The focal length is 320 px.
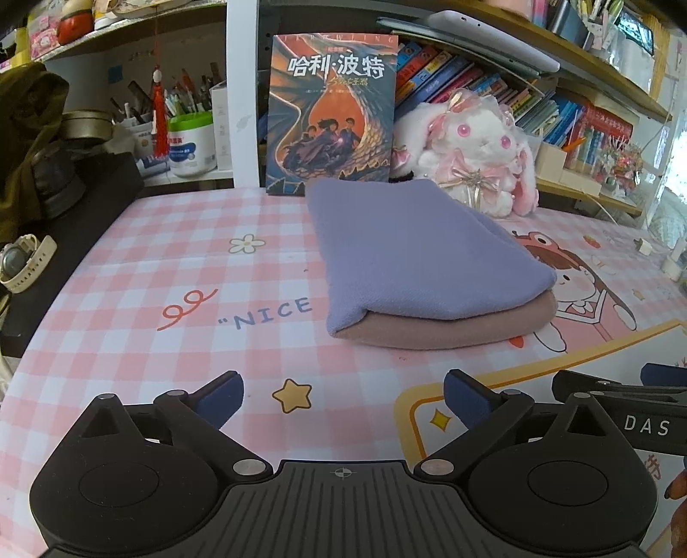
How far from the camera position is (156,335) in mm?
221

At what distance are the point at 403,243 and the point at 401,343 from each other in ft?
0.26

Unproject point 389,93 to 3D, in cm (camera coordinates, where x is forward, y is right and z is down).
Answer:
(33.9, 5.5, -25.2)

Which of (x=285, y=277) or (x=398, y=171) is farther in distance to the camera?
(x=398, y=171)

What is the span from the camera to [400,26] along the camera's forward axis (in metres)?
0.34

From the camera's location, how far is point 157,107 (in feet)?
1.14

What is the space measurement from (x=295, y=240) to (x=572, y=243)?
41.5cm

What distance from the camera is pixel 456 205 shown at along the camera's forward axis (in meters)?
0.31

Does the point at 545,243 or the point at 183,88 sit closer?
the point at 545,243

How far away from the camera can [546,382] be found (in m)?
0.21

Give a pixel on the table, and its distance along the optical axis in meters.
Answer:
(180, 275), 0.278 meters

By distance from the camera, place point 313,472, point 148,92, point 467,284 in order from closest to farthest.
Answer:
point 313,472 < point 467,284 < point 148,92

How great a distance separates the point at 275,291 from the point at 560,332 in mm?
269

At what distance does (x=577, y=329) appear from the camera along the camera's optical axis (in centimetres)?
26.0

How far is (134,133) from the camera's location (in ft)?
1.50

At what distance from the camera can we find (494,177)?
388 millimetres

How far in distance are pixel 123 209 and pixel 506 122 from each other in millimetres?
551

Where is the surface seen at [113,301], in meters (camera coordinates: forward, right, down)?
(0.243, -0.216, 0.005)
